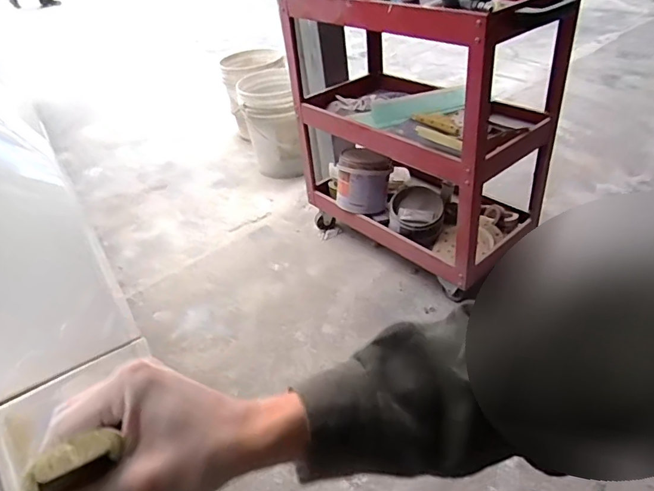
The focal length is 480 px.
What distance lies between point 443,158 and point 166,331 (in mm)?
874

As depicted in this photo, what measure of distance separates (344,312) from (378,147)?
469 millimetres

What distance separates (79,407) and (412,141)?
95.2 cm

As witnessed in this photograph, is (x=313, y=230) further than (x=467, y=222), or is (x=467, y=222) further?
(x=313, y=230)

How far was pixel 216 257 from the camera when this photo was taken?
1586 mm

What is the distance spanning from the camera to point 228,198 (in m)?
1.841

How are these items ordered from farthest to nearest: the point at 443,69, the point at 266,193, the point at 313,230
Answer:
the point at 443,69
the point at 266,193
the point at 313,230

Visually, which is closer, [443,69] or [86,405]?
[86,405]

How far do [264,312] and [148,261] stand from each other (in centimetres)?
51.8

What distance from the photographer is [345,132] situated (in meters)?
1.255

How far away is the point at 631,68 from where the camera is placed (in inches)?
88.22

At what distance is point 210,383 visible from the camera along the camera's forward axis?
1.185 meters

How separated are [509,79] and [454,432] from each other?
2.455 m

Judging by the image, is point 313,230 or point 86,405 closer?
point 86,405

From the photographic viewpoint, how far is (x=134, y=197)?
2.012 meters

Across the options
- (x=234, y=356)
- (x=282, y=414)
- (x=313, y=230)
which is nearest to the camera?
(x=282, y=414)

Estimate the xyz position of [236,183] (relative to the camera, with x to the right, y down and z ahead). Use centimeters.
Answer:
(-36.7, -25.2, 194.6)

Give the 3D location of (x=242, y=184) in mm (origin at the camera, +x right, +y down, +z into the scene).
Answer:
(-342, -247, 1944)

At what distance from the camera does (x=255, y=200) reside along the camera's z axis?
5.986 ft

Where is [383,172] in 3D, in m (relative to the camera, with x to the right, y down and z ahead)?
(0.164, -0.211, 1.358)

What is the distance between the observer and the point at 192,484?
25.9cm

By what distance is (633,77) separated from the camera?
2159mm

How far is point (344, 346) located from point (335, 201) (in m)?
0.463
